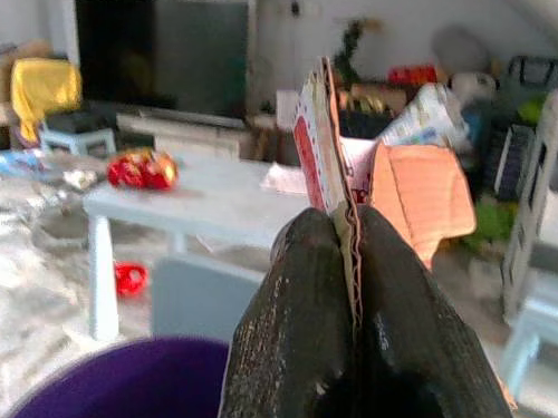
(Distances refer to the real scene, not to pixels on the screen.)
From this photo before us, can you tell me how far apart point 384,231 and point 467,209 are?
4.29 inches

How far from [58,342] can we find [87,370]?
984mm

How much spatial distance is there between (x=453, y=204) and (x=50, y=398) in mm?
417

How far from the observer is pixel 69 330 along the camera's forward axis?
1359 mm

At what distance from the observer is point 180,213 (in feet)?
3.70

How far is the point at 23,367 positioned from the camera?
1226 millimetres

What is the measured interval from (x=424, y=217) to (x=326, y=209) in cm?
7.0

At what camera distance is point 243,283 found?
56.6cm

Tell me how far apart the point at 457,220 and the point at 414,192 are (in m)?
0.03

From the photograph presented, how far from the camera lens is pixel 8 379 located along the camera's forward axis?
1187 millimetres

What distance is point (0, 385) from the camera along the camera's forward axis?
117.3 cm

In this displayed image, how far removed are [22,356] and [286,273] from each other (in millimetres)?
1435

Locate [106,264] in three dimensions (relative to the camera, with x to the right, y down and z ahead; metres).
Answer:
(-0.472, 0.152, 1.257)

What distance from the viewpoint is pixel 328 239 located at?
77mm

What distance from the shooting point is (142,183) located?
1.23 meters

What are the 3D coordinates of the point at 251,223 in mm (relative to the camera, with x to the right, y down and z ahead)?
(-65, 35, 1100)

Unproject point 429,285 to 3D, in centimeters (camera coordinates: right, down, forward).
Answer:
(2.3, 1.2, 6.7)

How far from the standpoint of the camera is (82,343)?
4.319 feet
